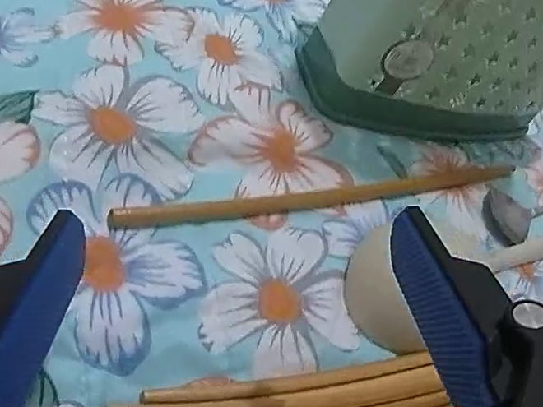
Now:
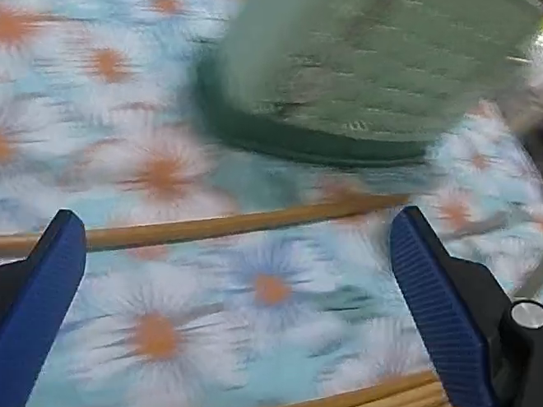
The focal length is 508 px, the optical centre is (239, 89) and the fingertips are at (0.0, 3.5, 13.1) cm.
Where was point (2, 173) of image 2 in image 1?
[128, 151]
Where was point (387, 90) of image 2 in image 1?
[486, 62]
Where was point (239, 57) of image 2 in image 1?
[339, 39]
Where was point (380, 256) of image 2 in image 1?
[483, 227]
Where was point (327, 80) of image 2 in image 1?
[427, 55]
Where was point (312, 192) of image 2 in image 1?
[419, 165]
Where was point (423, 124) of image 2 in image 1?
[521, 97]
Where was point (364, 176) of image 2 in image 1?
[468, 149]
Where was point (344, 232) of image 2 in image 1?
[452, 202]
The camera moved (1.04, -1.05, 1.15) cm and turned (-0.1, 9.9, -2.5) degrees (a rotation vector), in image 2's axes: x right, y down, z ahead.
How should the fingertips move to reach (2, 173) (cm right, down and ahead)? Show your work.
Same point in image 1: (128, 151)
Lens distortion: too large to triangulate
Estimated depth: about 17.2 cm
Right of the camera: about -8.8 cm
Down from the camera: about 3.1 cm
From the fingertips = (right, down, depth) - fingertips = (-8.8, 3.1, 17.2) - (0.0, 3.5, 13.1) = (-8.8, -0.4, 4.1) cm
If I closed now, would that point be between the fingertips? no
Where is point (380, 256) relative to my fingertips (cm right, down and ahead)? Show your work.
Same point in image 1: (483, 227)
Lens distortion: too large to triangulate
Estimated depth: about 24.9 cm
Right of the camera: about 7.4 cm
Down from the camera: about 8.8 cm
From the fingertips = (right, down, depth) - fingertips = (7.4, 8.8, 24.9) - (0.0, 3.5, 13.1) = (7.4, 5.3, 11.8) cm
If I closed now, would that point be between the fingertips? no
